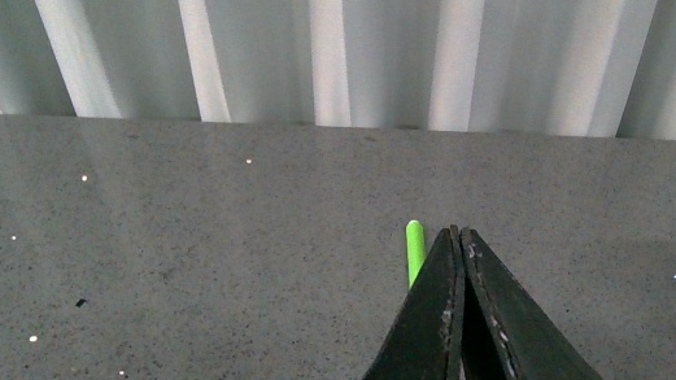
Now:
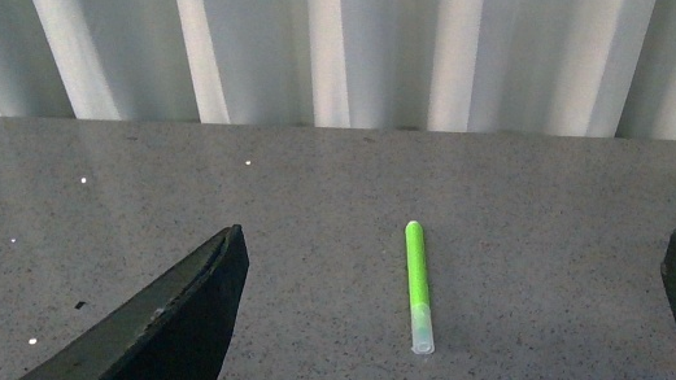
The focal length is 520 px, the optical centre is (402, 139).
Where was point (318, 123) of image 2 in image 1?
[319, 122]
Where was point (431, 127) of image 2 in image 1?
[432, 126]
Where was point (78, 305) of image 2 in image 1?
[79, 303]
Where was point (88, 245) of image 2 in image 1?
[89, 243]
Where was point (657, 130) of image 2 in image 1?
[658, 130]
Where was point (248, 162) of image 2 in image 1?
[249, 161]
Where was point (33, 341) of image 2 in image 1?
[33, 339]
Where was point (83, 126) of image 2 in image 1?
[84, 124]
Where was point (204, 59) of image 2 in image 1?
[205, 57]
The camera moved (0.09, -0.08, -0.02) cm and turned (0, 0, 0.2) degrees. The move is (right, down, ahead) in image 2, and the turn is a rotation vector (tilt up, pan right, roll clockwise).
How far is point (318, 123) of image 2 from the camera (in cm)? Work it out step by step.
Same point in image 1: (319, 122)
Lens distortion: small
With the camera's turn undone = (319, 122) rotated by (0, 0, -0.2) degrees = (319, 122)
Parallax in x = 319 - 318 = 1 px, too small to triangulate
Estimated depth ≈ 67.1 cm
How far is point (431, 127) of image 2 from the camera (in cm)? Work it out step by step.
Same point in image 1: (432, 126)
Lens distortion: small
With the camera's turn undone = (432, 126) rotated by (0, 0, -0.2) degrees = (432, 126)
Parallax in x = 432 - 431 = 1 px, too small to triangulate
Estimated depth ≈ 67.8 cm
